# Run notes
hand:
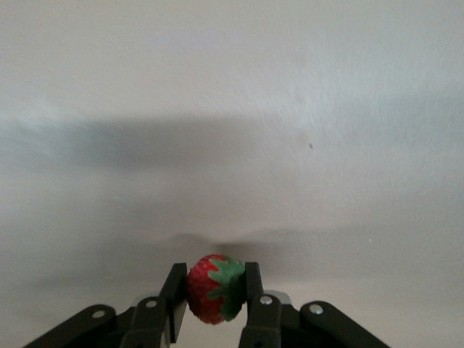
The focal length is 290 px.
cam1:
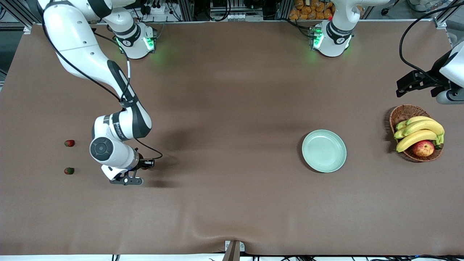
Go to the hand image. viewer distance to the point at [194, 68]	167 mm
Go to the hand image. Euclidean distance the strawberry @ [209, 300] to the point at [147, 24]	153 mm
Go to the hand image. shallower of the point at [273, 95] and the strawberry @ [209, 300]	the strawberry @ [209, 300]
